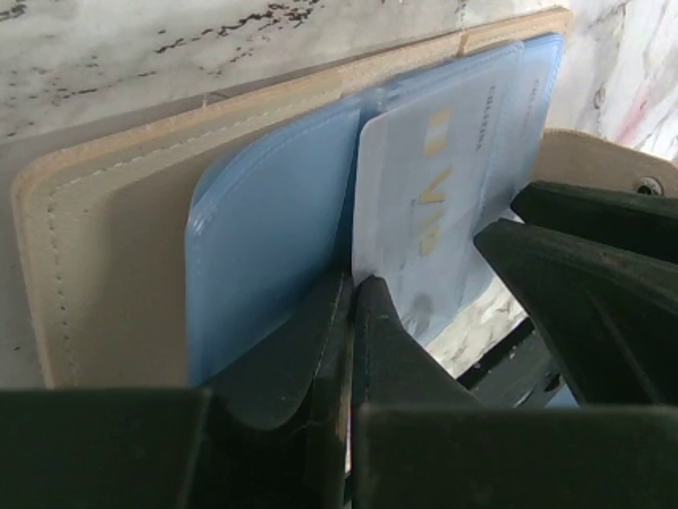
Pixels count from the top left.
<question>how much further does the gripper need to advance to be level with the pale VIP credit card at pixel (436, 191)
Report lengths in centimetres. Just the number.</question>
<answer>2.4</answer>
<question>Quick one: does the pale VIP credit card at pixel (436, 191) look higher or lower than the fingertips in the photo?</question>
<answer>higher</answer>
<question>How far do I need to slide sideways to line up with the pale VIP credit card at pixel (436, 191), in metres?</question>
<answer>0.021 right</answer>
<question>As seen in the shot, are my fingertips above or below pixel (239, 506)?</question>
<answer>above</answer>
